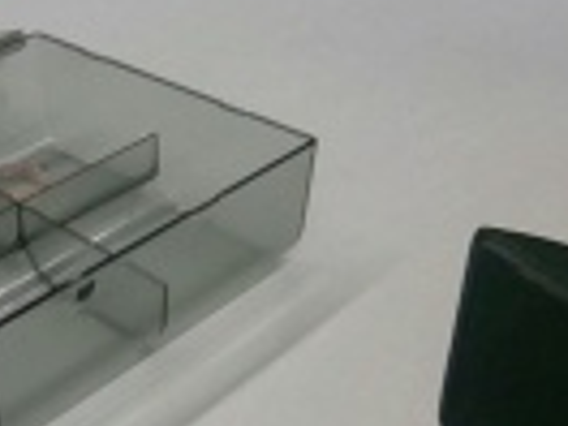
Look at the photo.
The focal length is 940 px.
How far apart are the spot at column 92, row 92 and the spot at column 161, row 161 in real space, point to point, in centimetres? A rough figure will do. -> The distance is about 4 cm.
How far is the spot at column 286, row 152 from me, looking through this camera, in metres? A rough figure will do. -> Estimated at 0.29 m.
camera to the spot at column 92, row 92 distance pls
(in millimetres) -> Around 329 mm.
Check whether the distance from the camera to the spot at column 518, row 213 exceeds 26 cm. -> Yep.
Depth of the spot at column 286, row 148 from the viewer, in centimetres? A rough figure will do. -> Somewhere near 29 cm.
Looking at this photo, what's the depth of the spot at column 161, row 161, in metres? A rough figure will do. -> 0.32 m from the camera.
